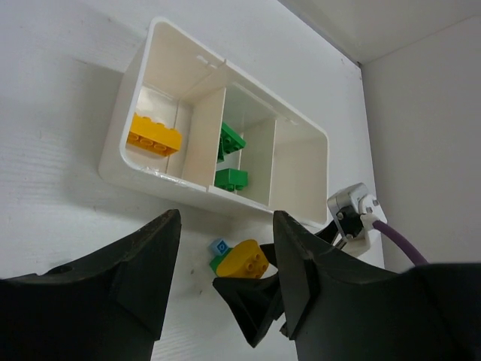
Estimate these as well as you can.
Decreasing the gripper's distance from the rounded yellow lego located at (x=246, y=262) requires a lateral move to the right.
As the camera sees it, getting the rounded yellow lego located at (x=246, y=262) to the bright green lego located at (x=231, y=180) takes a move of 1.8 centimetres to the left, 9.2 centimetres up and 3.0 centimetres forward.
